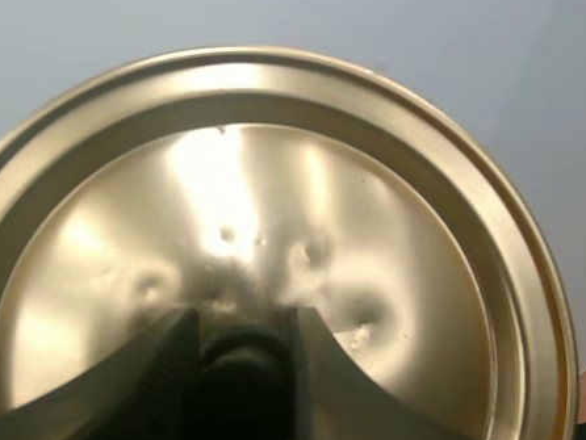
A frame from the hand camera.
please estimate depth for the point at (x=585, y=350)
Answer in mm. 630 millimetres
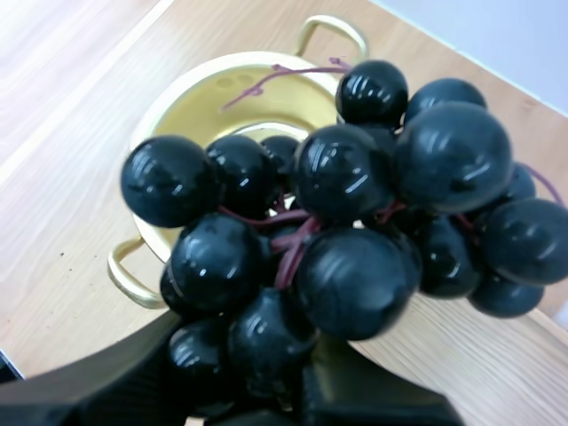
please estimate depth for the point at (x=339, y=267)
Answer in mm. 74 millimetres
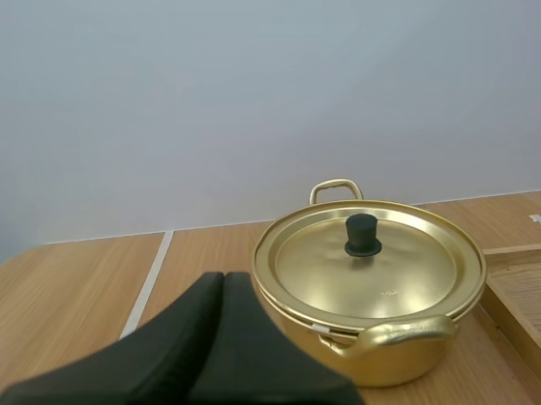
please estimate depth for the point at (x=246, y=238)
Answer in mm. 477 millimetres
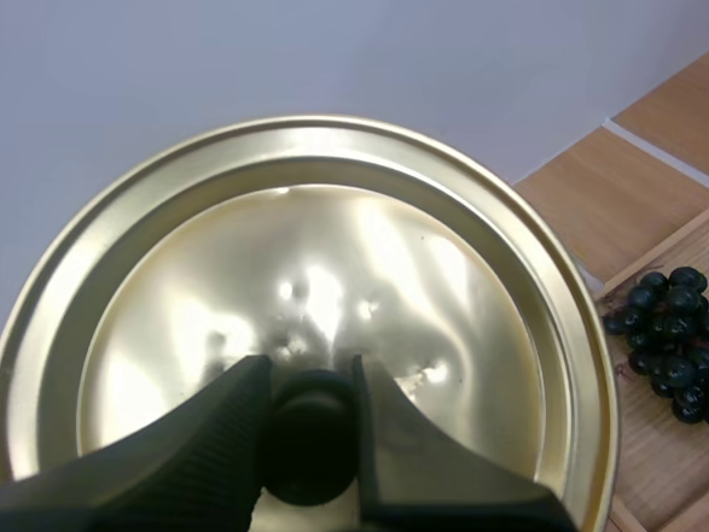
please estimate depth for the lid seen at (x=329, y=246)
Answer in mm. 146 millimetres
